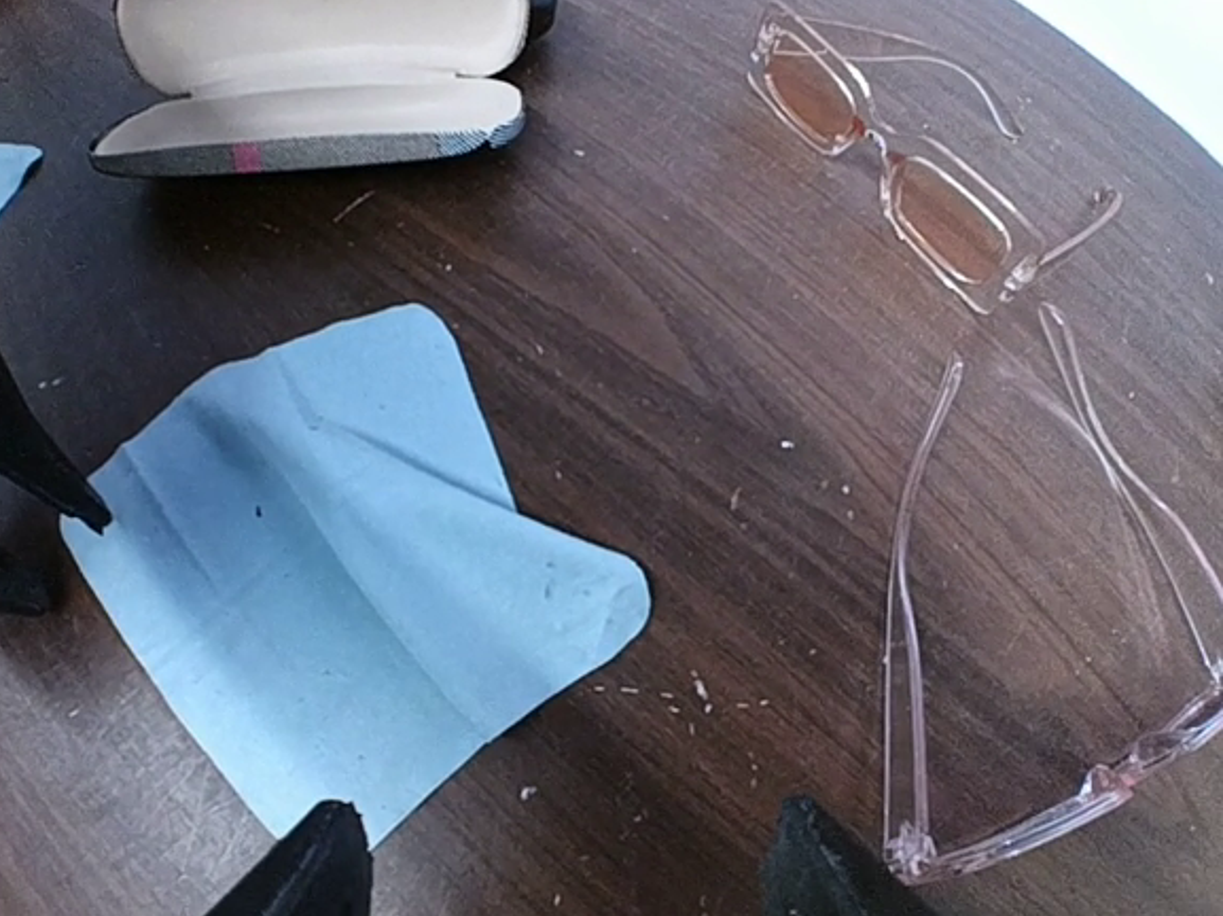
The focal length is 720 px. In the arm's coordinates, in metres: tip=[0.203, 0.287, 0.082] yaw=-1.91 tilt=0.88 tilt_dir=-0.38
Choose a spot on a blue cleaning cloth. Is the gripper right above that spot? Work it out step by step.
Blue cleaning cloth: at (321, 569)
Spot straight below the gripper: (553, 818)
Gap right in the picture: about -0.060 m
Gap up in the picture: about 0.062 m
Picture right, in the arm's axes = (cos(yaw), sin(yaw)) = (cos(-1.91), sin(-1.91)) = (-0.333, -0.943)
Picture up, in the arm's axes = (-sin(yaw), cos(yaw)) = (0.943, -0.333)
Move = gap right * picture right + gap up * picture up = -0.060 * (-0.333, -0.943) + 0.062 * (0.943, -0.333) = (0.078, 0.036) m
Goal = tip + move = (0.203, 0.287) + (0.078, 0.036) = (0.281, 0.323) m
Distance to move = sqrt(0.078^2 + 0.036^2) = 0.086 m
Lined up (within 0.02 m)? 0.086 >= 0.02, so no
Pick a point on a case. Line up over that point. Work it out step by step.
Case: at (293, 56)
Spot straight below the gripper: (553, 818)
Gap right in the picture: about -0.096 m
Gap up in the picture: about 0.246 m
Picture right, in the arm's axes = (cos(yaw), sin(yaw)) = (cos(-1.91), sin(-1.91)) = (-0.333, -0.943)
Picture up, in the arm's axes = (-sin(yaw), cos(yaw)) = (0.943, -0.333)
Move = gap right * picture right + gap up * picture up = -0.096 * (-0.333, -0.943) + 0.246 * (0.943, -0.333) = (0.264, 0.009) m
Goal = tip + move = (0.203, 0.287) + (0.264, 0.009) = (0.467, 0.296) m
Distance to move = sqrt(0.264^2 + 0.009^2) = 0.264 m
Lined up to begin with (within 0.02 m)? 0.264 >= 0.02, so no
